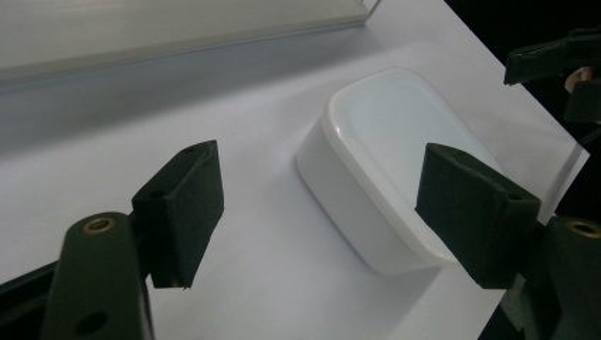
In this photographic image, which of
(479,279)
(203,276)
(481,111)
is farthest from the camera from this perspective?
(481,111)

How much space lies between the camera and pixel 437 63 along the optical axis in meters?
0.390

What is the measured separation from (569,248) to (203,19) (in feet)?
0.857

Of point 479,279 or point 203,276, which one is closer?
point 479,279

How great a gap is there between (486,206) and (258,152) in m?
0.165

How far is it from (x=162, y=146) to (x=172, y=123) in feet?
0.062

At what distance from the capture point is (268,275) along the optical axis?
0.607 ft

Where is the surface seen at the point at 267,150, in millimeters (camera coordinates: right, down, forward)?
(-25, -14, 226)

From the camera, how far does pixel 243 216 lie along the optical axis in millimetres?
196

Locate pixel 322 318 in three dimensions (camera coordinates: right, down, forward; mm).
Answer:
(13, 90, 186)

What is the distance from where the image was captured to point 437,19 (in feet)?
1.495

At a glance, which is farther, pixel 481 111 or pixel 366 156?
pixel 481 111

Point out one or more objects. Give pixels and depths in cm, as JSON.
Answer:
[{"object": "box", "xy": [386, 166], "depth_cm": 17.5}]

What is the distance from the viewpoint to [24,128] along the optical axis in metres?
0.168

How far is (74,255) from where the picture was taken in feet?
0.204

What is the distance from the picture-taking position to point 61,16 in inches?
7.65

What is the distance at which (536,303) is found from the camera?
0.220 ft
